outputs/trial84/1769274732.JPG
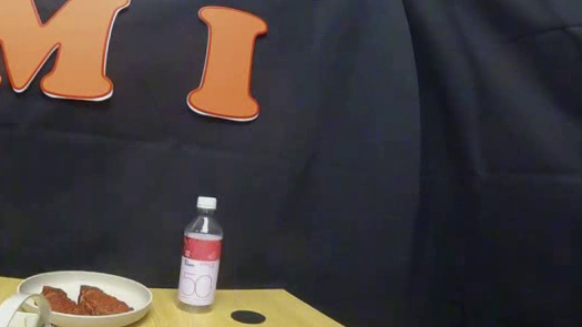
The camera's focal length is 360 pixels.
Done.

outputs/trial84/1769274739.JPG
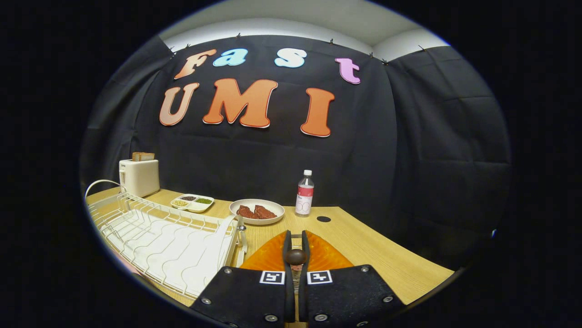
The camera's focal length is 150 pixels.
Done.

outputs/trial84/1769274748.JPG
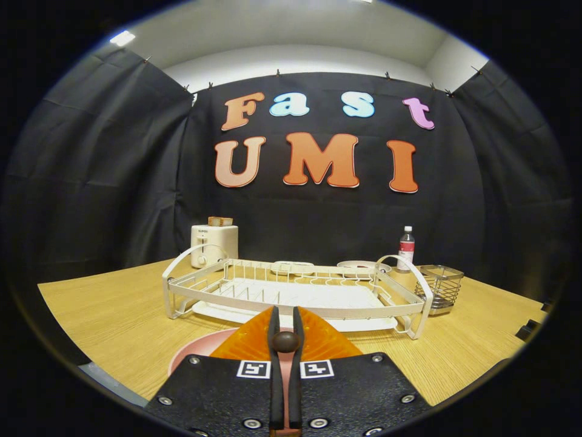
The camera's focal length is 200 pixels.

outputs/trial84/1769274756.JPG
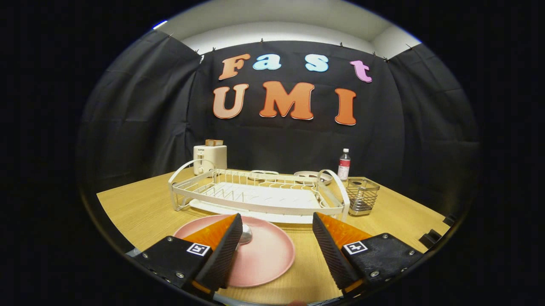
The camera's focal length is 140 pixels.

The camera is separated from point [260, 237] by 0.205 meters.
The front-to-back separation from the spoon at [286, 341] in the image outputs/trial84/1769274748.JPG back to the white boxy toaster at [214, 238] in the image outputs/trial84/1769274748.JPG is 0.495 meters.
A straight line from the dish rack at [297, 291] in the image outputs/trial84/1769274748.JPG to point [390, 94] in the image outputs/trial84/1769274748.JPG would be 1.258 meters long.
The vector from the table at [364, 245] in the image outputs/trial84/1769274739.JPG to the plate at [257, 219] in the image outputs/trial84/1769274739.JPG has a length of 0.295 meters.
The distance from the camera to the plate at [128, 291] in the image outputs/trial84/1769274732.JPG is 0.455 meters.
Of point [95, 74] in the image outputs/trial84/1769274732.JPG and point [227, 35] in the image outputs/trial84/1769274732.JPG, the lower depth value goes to point [95, 74] in the image outputs/trial84/1769274732.JPG.
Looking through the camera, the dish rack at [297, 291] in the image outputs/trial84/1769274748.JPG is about 0.422 meters away.
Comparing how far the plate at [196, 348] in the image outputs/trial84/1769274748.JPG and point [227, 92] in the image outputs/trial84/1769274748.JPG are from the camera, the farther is point [227, 92] in the image outputs/trial84/1769274748.JPG.
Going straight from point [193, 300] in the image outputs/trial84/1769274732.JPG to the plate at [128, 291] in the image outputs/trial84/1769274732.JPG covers 0.101 meters.
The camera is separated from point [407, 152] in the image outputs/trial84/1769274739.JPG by 0.643 meters.
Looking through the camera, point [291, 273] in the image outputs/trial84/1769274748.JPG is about 0.584 meters away.
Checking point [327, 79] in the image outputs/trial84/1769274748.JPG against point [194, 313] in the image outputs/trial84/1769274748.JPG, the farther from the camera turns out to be point [327, 79] in the image outputs/trial84/1769274748.JPG.
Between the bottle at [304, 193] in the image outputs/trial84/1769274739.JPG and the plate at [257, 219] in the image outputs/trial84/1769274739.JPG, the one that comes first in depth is the plate.
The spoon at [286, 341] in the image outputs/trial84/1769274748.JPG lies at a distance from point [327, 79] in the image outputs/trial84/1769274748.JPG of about 1.357 meters.
